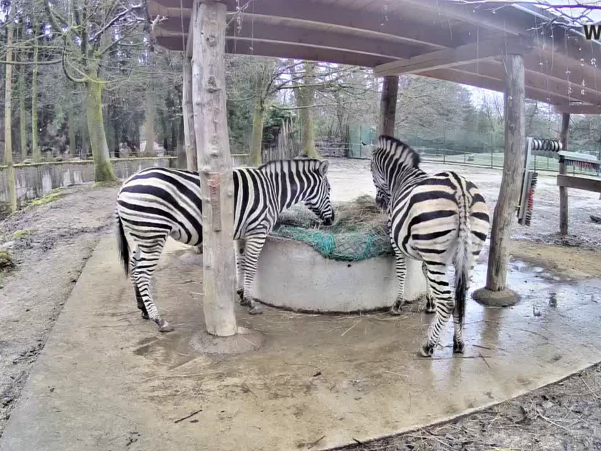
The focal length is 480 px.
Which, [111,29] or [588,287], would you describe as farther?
[111,29]

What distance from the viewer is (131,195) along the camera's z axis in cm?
499

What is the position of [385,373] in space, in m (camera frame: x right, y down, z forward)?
(0.74, 1.28, 4.16)

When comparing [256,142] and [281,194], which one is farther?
[256,142]

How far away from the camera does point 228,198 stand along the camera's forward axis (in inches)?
182

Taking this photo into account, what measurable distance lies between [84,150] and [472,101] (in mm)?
24641

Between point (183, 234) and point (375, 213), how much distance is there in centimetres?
298

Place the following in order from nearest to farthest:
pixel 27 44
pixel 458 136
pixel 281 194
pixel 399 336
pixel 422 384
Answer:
pixel 422 384 < pixel 399 336 < pixel 281 194 < pixel 27 44 < pixel 458 136

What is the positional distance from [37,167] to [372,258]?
14.4 meters

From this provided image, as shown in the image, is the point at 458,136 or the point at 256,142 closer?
the point at 256,142

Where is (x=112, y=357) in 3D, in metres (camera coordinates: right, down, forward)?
(-1.77, 1.24, 4.46)

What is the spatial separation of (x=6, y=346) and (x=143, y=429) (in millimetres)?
2480

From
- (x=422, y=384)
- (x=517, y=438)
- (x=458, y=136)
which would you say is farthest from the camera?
(x=458, y=136)

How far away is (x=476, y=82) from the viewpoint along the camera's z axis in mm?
9000

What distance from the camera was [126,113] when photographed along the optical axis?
28.5m

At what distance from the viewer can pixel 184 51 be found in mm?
6799

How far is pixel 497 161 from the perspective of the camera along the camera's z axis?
24368mm

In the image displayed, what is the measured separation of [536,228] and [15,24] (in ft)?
60.8

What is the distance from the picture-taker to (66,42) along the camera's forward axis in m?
14.6

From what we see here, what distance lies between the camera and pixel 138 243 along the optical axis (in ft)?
16.8

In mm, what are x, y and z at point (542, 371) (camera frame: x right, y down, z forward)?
(2105, 1273, 4187)

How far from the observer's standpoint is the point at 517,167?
5.86 metres

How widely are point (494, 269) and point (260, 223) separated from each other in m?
3.02
